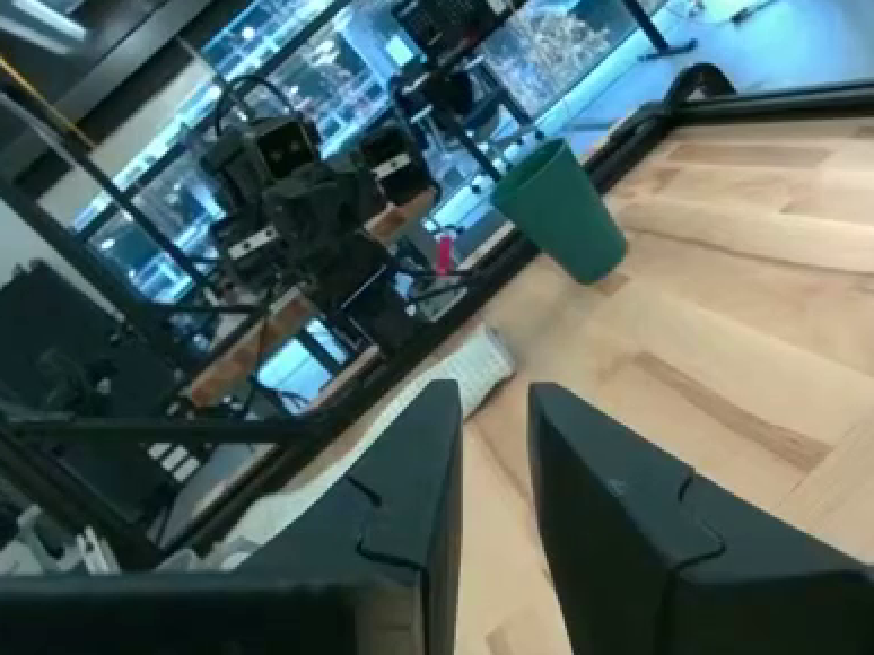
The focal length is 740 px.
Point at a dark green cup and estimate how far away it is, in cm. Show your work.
Location: (547, 199)
Endpoints: (520, 165), (618, 262)
Apparent size = sqrt((618 - 520)^2 + (262 - 165)^2) = 138 px
Real size: about 12.1 cm
Distance from the camera = focal length * real size / apparent size = 740 * 12.1 / 138 = 64.9 cm
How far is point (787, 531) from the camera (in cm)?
6.6
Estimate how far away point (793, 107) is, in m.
0.583
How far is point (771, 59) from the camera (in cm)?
326.0
